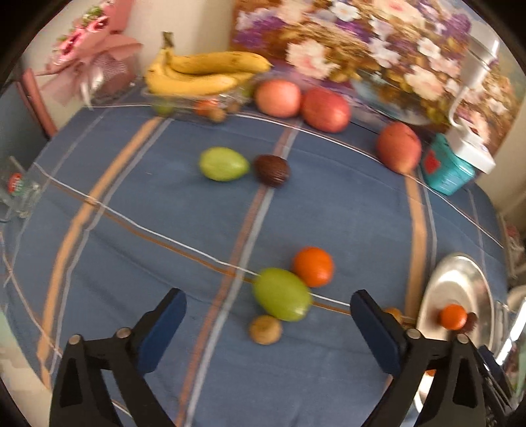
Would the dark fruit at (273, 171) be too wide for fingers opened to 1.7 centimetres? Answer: Yep.
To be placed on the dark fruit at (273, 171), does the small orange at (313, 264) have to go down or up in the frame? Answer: up
